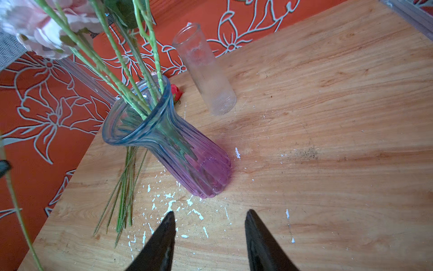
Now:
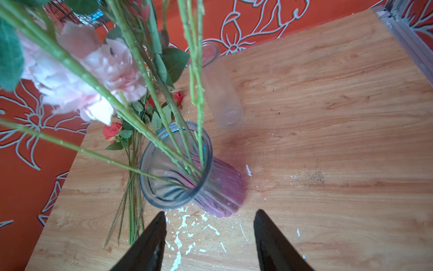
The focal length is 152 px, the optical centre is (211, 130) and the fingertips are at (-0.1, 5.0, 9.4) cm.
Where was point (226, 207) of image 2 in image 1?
[211, 187]
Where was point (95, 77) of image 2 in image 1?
out of view
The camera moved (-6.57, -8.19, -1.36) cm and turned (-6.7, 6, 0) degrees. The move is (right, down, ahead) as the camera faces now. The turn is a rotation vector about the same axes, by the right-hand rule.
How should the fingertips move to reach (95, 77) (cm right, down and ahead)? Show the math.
In image 1: out of view, so can't triangulate
Estimated depth ≈ 10.1 cm
Right of the camera ≈ -7.7 cm
Down from the camera ≈ -3.3 cm
From the fingertips = (right, down, depth) - fingertips = (-7.7, -3.3, 10.1) - (-0.1, 5.0, 9.4) = (-7.6, -8.3, 0.7) cm
Would closing now pinch that exact spot? no
